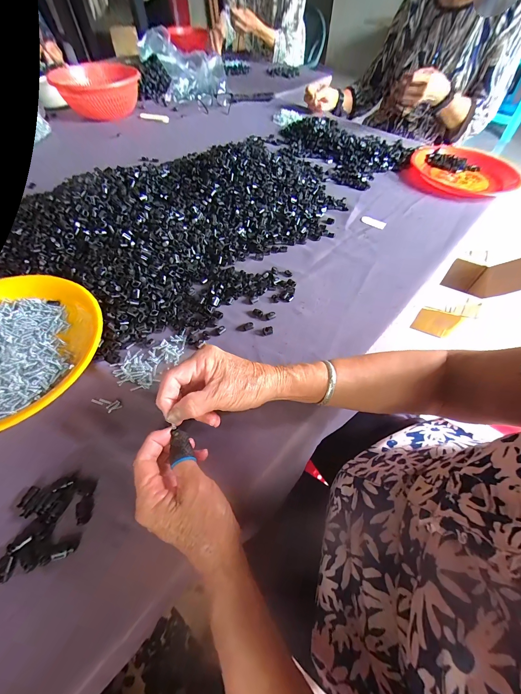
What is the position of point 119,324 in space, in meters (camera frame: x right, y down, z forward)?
(-0.198, -0.029, 0.392)

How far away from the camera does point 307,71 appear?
121.0cm

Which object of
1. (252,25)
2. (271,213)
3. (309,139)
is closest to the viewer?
(271,213)

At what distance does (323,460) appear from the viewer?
1.550 feet

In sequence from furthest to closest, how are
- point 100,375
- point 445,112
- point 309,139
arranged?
1. point 445,112
2. point 309,139
3. point 100,375

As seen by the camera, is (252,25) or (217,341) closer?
(217,341)

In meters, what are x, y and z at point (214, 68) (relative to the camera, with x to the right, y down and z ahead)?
(-0.172, -1.059, 1.108)

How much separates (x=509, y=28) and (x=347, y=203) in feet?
3.47

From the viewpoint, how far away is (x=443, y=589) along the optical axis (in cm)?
16.7

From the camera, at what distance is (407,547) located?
0.735 feet

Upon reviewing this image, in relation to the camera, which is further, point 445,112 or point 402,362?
point 445,112

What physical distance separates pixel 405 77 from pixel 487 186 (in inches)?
14.13

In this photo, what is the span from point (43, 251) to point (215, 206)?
0.30 meters

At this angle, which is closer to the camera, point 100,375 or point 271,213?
point 100,375

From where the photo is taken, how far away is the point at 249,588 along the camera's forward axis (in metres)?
0.20

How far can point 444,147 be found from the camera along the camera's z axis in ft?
2.49

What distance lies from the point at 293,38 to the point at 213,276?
1433 mm

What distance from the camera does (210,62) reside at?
1082 millimetres

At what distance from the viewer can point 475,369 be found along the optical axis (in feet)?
0.93

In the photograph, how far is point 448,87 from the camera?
787 mm

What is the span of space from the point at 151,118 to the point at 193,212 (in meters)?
0.67

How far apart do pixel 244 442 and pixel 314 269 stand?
32.7 centimetres

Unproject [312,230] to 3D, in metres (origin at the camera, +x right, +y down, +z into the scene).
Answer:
(0.107, -0.231, 0.556)
